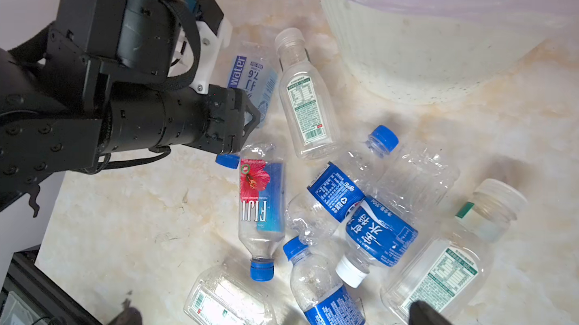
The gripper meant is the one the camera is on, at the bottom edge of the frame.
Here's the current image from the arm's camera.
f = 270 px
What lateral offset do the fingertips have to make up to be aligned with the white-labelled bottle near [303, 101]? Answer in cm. Around 3.9 cm right.
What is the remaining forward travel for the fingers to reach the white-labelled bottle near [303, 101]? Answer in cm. About 25.9 cm along the axis.
